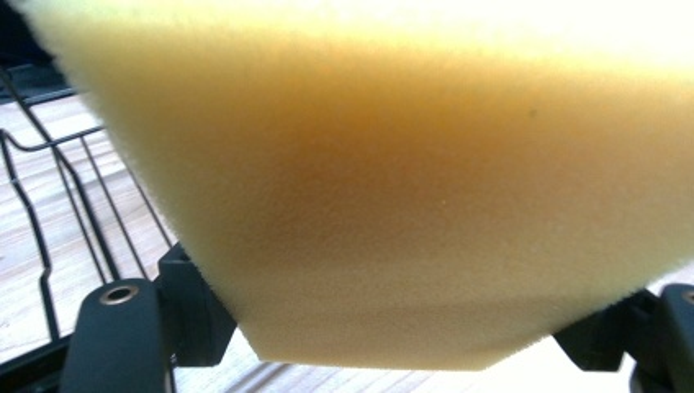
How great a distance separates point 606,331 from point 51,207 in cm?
31.7

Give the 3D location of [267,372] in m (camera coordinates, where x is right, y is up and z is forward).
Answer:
(-0.044, -0.096, 0.193)

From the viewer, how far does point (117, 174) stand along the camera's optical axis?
0.273 m

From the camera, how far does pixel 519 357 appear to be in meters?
0.208

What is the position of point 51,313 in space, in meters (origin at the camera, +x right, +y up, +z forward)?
(-0.171, -0.067, 0.203)

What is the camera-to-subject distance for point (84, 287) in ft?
0.703

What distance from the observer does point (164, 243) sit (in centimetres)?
23.8

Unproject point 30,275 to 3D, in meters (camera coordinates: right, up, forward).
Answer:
(-0.195, -0.049, 0.217)

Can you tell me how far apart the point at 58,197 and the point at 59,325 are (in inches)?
4.02

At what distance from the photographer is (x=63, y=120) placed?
0.306 metres

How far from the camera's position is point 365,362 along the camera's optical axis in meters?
0.094

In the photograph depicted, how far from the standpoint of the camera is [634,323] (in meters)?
0.070

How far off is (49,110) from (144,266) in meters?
0.199

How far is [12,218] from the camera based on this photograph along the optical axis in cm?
24.1

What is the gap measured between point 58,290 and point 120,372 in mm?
218

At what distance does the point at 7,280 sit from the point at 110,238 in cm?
5.7

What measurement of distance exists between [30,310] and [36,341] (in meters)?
0.021

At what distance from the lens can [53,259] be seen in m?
0.225
